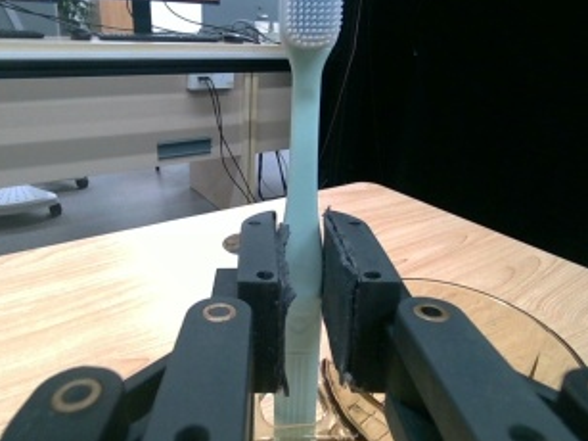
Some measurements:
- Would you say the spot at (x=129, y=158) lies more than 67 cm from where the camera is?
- Yes
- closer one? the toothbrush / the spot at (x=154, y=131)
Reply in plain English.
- Measured from the camera, the closer of the toothbrush and the spot at (x=154, y=131) is the toothbrush.
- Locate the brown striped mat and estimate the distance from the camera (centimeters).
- The camera can't see the brown striped mat from here.
